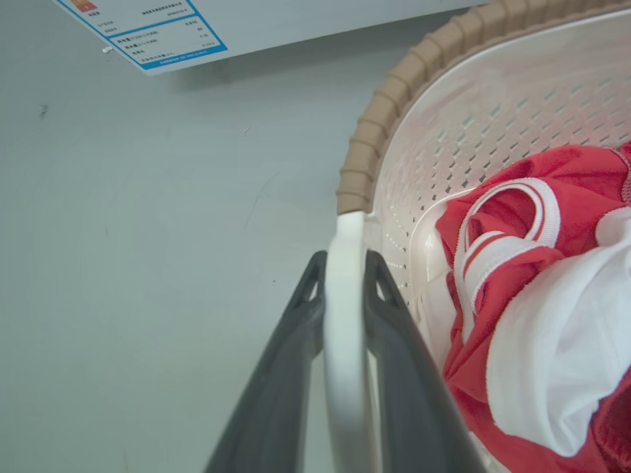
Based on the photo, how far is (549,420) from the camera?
0.400 ft

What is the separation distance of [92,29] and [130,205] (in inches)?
5.02

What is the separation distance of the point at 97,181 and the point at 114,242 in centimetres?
5.8

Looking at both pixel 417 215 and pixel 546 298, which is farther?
pixel 417 215

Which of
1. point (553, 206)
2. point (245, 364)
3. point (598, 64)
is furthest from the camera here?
point (245, 364)

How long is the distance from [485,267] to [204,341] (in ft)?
0.692

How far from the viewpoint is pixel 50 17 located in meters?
0.329

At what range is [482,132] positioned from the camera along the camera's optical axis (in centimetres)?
15.4

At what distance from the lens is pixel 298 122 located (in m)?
0.263

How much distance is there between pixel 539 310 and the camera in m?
0.131

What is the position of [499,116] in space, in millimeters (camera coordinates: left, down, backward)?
(-85, -56, -144)

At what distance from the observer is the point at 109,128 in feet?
0.976

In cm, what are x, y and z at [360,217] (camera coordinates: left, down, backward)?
(-1.4, -0.6, -9.7)

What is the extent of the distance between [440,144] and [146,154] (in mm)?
245

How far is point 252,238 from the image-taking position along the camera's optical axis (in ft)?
0.848

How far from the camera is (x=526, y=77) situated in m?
0.119

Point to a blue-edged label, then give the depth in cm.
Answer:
(146,33), 22.1 cm

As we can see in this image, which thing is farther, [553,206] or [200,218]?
[200,218]
